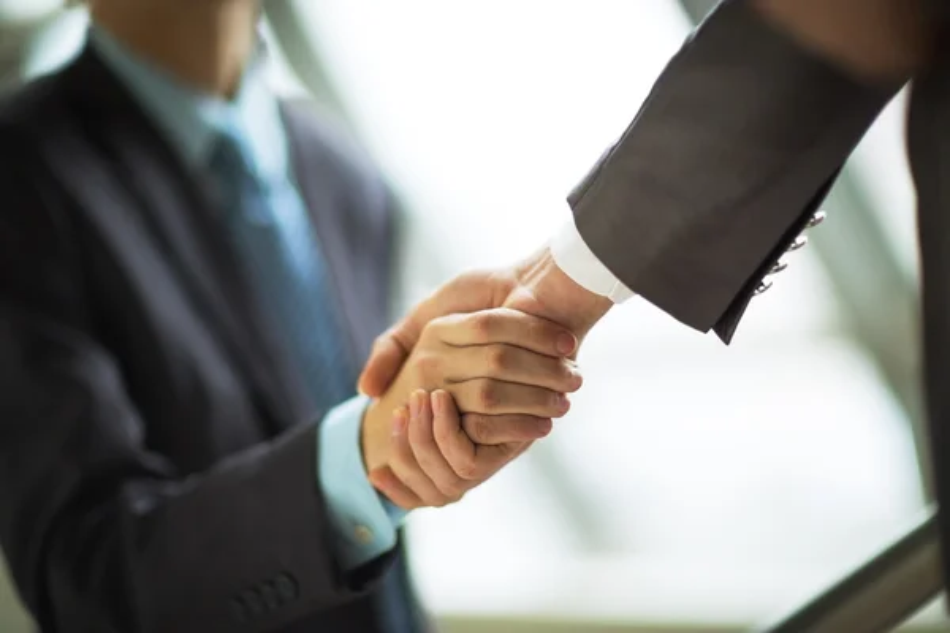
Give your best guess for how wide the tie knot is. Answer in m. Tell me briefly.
0.04 meters
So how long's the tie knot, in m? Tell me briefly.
around 0.06 meters
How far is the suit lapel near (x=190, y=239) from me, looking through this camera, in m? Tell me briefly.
1.44 meters or so.
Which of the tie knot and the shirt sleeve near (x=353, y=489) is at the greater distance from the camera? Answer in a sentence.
My answer is the tie knot.
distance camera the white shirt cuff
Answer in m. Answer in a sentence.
Its depth is about 1.09 meters.
